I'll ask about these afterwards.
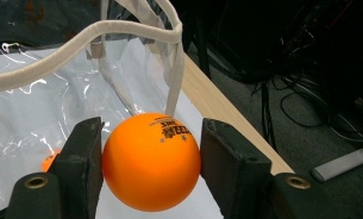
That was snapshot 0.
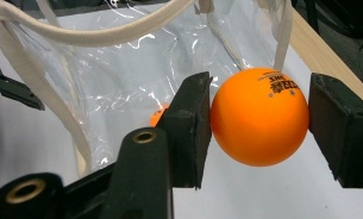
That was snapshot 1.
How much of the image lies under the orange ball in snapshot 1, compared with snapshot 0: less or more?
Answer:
More.
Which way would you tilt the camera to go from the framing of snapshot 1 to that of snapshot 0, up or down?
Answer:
Up.
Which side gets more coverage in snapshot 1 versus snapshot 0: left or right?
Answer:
Left.
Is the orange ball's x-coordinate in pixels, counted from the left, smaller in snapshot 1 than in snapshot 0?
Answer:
No.
